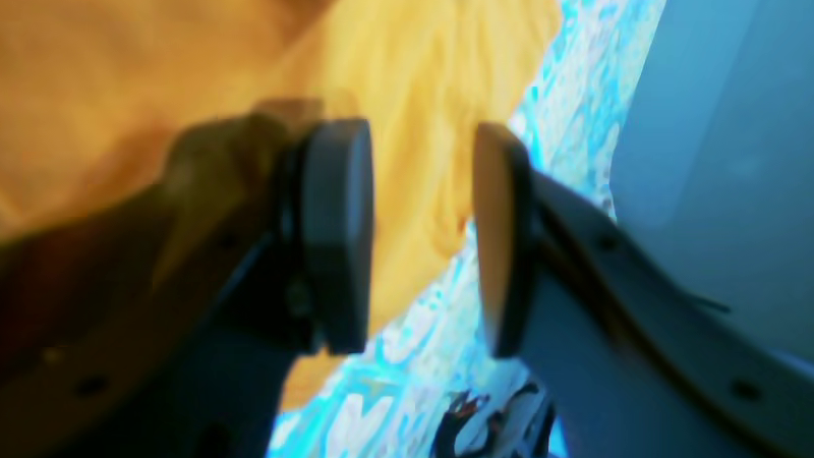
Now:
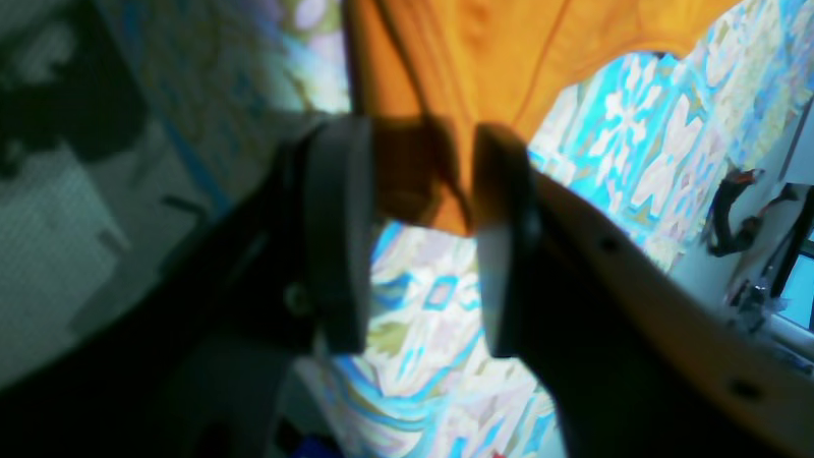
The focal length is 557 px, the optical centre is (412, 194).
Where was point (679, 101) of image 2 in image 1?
[343, 404]
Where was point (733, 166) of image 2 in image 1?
[458, 394]
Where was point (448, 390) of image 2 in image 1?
out of view
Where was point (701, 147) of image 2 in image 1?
[399, 412]
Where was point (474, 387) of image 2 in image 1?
out of view
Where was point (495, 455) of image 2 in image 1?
out of view
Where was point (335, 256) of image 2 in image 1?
on the gripper
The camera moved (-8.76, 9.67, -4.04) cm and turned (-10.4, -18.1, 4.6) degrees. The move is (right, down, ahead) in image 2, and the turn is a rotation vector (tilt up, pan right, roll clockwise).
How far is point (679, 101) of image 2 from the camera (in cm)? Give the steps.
In image 1: (343, 404)
Lens distortion: small
Corrected for the turn = (343, 404) rotated by (10.4, 18.1, -4.6) degrees = (533, 294)
Disparity in y = 294 - 101 = 193 px
Pixels from centre = 294 - 194 = 100 px
Depth = (focal length * move down - pixels from centre * move ahead) / disparity = (557 * 9.67 - 100 * (-4.04)) / 193 = (5386.19 - (-404)) / 193 = 5790.19 / 193 = 30.0 cm
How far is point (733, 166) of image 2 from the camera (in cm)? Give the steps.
In image 1: (458, 394)
Lens distortion: small
Corrected for the turn = (458, 394) rotated by (10.4, 18.1, -4.6) degrees = (653, 285)
Disparity in y = 285 - 166 = 119 px
Pixels from centre = 285 - 194 = 91 px
Depth = (focal length * move down - pixels from centre * move ahead) / disparity = (557 * 9.67 - 91 * (-4.04)) / 119 = (5386.19 - (-367.64)) / 119 = 5753.83 / 119 = 48.4 cm
